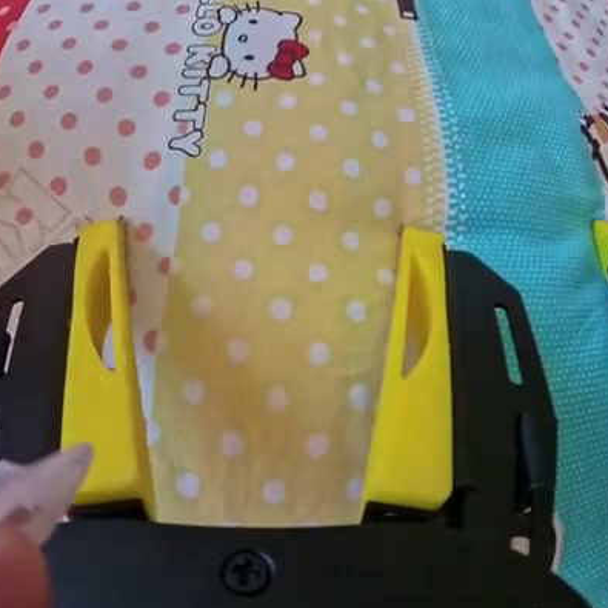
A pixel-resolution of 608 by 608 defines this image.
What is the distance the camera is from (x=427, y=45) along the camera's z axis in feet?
0.624

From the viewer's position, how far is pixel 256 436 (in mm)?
131

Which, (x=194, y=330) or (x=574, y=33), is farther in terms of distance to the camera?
(x=574, y=33)

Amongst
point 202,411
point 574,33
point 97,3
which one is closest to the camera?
point 202,411

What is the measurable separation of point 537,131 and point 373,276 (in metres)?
0.122

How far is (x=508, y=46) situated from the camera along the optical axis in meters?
0.204

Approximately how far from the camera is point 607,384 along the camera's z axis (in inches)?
6.05

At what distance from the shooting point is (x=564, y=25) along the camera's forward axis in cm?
22.5

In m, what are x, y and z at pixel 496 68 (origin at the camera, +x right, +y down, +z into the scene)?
(0.105, -0.120, 0.195)

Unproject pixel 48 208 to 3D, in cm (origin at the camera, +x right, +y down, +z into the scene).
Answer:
(-9.5, -3.3, 14.1)

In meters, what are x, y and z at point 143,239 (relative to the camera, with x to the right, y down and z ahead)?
(-0.056, -0.022, 0.143)

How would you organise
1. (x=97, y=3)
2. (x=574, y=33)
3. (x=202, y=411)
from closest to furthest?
1. (x=202, y=411)
2. (x=97, y=3)
3. (x=574, y=33)

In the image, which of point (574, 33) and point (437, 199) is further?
point (574, 33)

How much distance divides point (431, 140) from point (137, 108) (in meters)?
0.125

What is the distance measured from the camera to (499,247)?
16.3cm

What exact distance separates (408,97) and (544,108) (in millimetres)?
81

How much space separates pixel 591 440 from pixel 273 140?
0.171m

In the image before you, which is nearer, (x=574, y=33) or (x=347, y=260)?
(x=347, y=260)

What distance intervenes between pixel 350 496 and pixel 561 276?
0.119 meters

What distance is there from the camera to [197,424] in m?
0.129

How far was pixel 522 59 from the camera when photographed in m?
0.203

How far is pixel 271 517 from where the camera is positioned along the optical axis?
0.124 m
